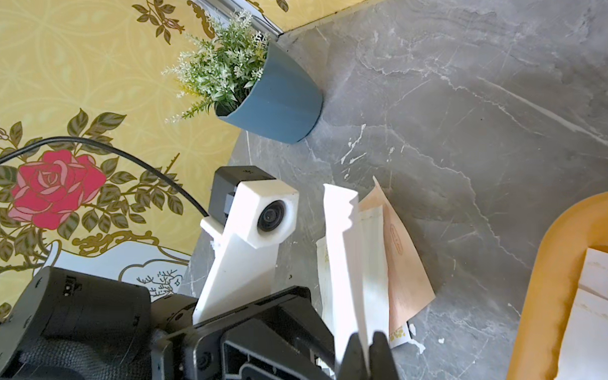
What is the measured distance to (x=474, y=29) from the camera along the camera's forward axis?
1.201 feet

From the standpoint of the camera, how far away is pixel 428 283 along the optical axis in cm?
29.4

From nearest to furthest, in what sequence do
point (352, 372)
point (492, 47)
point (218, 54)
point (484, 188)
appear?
point (352, 372) → point (484, 188) → point (492, 47) → point (218, 54)

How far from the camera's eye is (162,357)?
0.184 metres

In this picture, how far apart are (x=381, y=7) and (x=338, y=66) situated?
0.113m

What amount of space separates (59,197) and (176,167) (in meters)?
0.181

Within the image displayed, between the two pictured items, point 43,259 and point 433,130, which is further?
point 43,259

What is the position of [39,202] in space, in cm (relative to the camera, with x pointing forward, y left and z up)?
(62.6, 41.4, -1.3)

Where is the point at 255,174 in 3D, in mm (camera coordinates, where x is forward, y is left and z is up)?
(216, 28, 10)

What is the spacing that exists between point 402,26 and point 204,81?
0.282 m

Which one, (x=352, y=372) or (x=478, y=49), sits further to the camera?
(x=478, y=49)

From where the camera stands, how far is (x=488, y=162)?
0.304m

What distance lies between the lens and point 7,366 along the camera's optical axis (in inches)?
7.73

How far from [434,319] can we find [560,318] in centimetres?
11.4

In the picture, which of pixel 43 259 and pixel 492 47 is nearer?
pixel 492 47

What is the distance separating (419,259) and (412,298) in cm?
3.2

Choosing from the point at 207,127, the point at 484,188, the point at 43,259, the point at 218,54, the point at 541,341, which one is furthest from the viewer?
the point at 207,127

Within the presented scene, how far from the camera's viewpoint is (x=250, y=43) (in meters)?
0.449

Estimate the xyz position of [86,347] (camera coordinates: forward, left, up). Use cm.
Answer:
(20.2, 10.8, -7.3)

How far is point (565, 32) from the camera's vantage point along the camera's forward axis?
283 millimetres

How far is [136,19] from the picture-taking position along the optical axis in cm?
67.2

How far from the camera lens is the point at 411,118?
1.296 feet

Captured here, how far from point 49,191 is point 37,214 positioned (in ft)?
0.116
